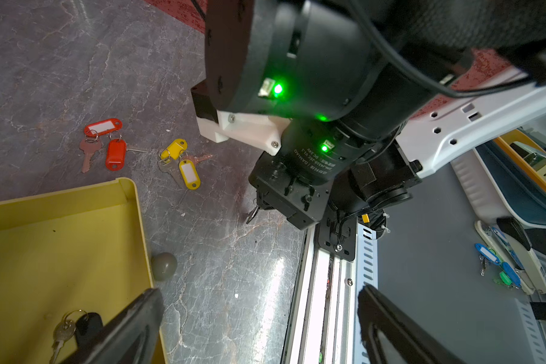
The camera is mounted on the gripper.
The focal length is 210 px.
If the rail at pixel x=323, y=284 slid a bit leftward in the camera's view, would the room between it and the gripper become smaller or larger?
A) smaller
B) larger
A
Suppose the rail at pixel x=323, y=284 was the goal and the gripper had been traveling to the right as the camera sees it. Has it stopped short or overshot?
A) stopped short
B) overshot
A
